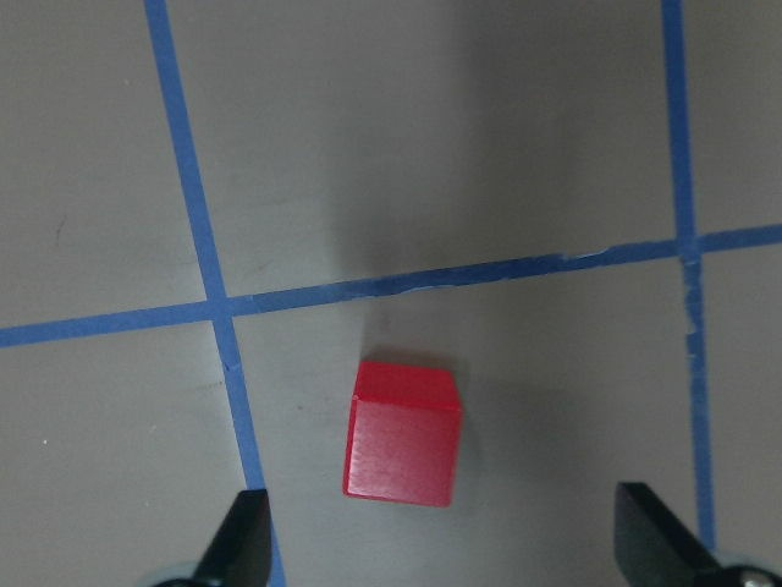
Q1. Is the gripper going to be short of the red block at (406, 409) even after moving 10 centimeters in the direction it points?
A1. no

